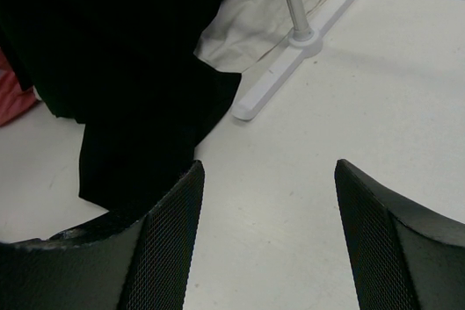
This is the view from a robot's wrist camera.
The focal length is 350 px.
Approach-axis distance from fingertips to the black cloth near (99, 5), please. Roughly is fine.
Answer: 34 cm
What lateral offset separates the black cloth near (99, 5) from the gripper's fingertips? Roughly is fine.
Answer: Left 24 cm
